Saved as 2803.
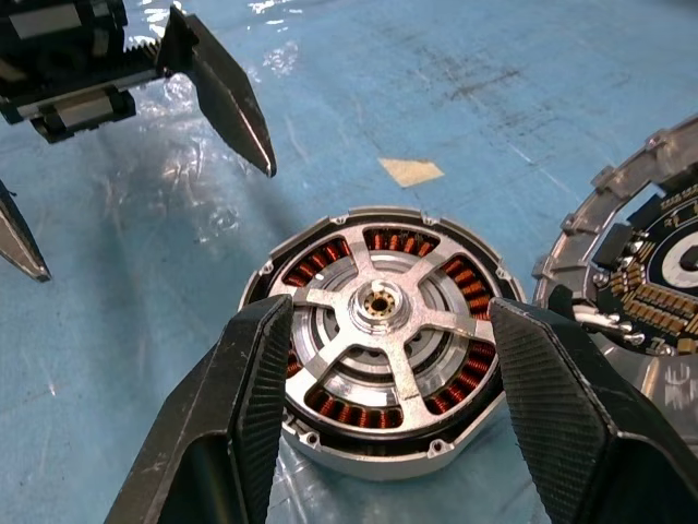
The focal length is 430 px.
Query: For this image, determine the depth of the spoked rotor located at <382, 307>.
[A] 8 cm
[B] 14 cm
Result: [B] 14 cm
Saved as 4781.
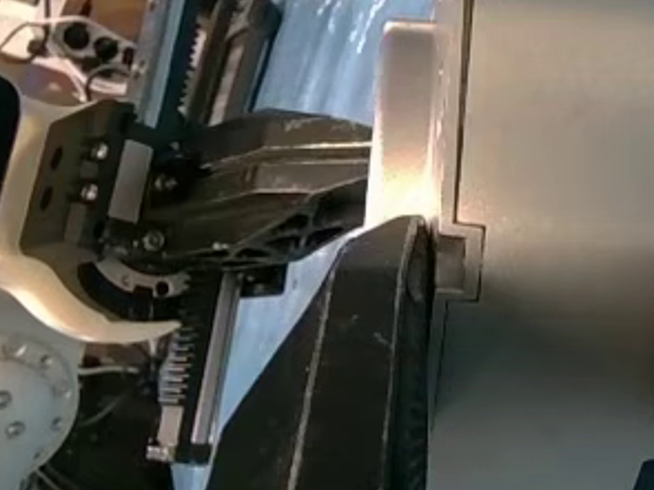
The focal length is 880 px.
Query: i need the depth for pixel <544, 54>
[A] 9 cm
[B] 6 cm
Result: [A] 9 cm
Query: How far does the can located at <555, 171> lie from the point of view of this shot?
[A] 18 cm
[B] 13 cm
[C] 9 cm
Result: [C] 9 cm
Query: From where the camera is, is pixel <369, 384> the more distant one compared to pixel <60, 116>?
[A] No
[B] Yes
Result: [A] No
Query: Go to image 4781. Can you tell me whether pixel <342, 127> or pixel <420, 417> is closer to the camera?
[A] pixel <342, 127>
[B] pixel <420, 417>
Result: [B] pixel <420, 417>
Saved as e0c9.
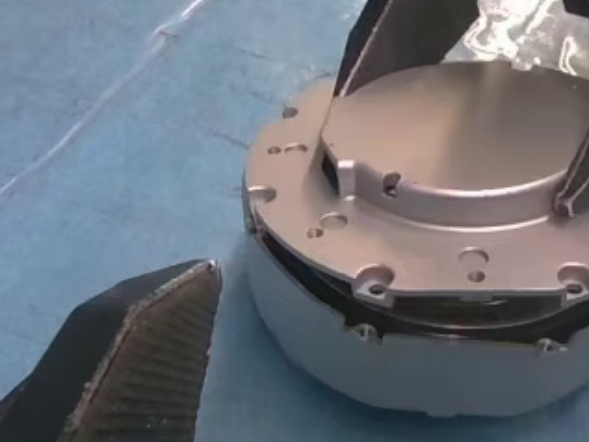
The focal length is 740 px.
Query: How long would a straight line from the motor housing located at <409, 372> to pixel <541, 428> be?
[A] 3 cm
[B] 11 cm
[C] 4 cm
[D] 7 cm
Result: [C] 4 cm
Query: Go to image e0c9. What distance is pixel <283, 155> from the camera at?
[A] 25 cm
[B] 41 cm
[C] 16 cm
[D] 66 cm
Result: [C] 16 cm
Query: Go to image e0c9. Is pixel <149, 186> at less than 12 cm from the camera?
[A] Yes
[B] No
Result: [B] No
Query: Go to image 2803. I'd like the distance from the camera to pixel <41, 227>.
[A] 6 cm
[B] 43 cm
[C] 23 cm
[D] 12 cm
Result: [C] 23 cm
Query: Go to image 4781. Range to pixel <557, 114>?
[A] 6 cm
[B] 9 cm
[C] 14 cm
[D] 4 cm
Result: [B] 9 cm
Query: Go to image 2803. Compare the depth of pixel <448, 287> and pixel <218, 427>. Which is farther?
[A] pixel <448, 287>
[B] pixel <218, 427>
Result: [A] pixel <448, 287>
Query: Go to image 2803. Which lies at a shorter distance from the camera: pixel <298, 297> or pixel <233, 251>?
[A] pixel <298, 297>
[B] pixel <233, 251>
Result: [A] pixel <298, 297>
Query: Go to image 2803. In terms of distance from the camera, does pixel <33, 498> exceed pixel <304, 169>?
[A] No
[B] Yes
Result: [A] No
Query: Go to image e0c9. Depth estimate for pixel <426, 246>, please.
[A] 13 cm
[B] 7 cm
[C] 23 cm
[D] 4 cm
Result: [A] 13 cm
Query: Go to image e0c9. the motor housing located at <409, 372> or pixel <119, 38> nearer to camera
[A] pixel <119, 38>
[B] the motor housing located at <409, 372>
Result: [B] the motor housing located at <409, 372>
